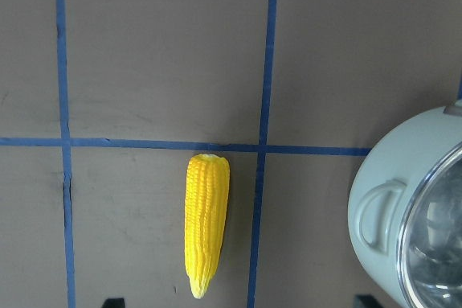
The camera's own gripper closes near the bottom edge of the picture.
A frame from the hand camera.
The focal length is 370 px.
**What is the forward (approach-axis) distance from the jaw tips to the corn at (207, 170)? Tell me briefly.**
26.4 cm or so.

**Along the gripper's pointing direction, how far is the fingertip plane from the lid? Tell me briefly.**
Estimated 27.2 cm.

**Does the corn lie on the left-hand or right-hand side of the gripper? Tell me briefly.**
Should be left.

